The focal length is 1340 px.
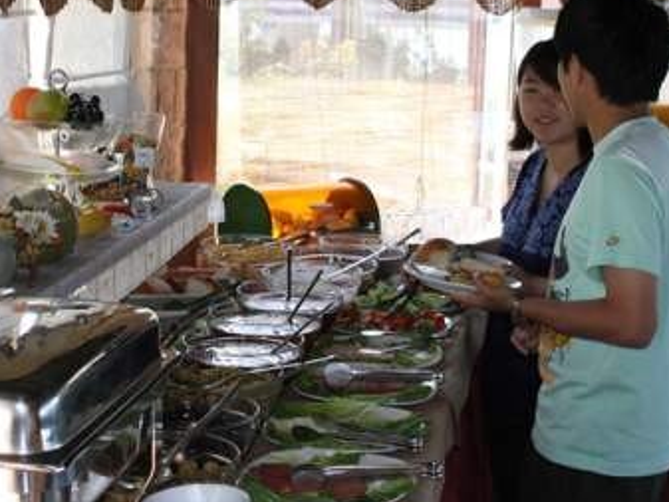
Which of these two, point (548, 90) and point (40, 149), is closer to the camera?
point (548, 90)

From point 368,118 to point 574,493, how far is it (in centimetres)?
253

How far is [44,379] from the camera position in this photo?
41.6 inches

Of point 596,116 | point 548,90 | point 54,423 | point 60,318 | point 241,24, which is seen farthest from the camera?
point 241,24

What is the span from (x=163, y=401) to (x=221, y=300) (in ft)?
1.87

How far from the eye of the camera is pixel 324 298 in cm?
226

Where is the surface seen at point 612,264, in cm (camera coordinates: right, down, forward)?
(35, 2, 169)

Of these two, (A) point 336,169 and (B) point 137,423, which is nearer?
(B) point 137,423

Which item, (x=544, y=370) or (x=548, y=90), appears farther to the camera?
(x=548, y=90)

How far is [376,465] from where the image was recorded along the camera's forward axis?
1530 millimetres

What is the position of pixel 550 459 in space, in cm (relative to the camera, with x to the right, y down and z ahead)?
(31, 29, 189)

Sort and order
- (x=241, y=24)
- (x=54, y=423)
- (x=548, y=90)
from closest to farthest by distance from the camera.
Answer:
(x=54, y=423), (x=548, y=90), (x=241, y=24)

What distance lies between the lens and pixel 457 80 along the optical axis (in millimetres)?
4343

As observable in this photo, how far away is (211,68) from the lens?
4.17 metres

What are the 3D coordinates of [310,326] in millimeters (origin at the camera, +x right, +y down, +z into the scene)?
(-37, 116, 2045)

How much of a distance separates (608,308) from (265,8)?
2.70 m

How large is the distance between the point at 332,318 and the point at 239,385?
1.65 feet

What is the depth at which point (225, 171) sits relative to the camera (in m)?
4.26

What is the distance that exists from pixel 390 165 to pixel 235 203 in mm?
902

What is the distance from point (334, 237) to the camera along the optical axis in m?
3.02

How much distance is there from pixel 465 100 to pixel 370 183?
16.3 inches

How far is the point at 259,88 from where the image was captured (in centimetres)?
421

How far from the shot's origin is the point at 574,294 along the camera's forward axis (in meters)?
1.79
